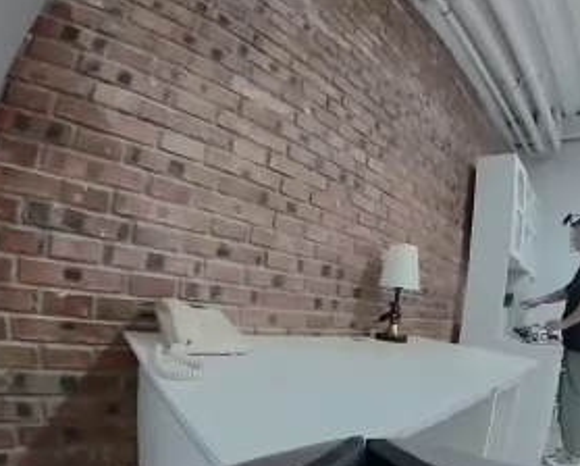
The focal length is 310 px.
[INFO] nearer to lens (point (526,102) / point (360,42)): point (360,42)
[INFO] depth to point (468,238): 183 centimeters
[INFO] estimated 3D distance, point (312,377) to point (526,102): 277 centimeters
[INFO] viewer distance to point (549,140): 225 centimeters
[INFO] distance from camera to point (219,250): 85 centimeters
